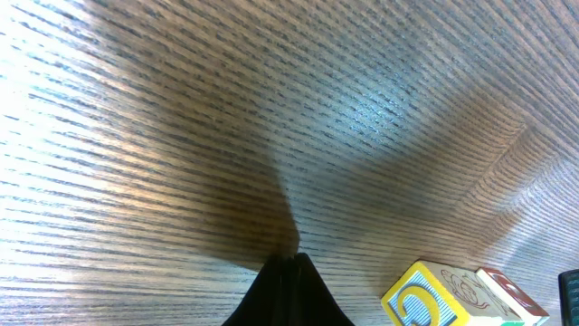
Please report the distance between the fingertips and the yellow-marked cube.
Around 0.066m, I'd say.
